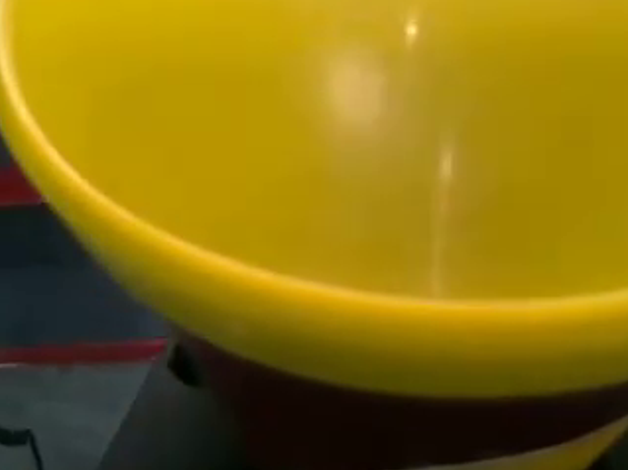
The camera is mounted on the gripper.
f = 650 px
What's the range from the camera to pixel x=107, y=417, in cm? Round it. 103 cm.
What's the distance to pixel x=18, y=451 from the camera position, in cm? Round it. 99 cm.
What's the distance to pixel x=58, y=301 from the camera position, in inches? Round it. 39 in.
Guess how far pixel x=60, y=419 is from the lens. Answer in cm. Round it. 102 cm.
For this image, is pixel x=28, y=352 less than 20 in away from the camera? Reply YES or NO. NO.
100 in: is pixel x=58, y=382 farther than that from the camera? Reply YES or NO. NO.
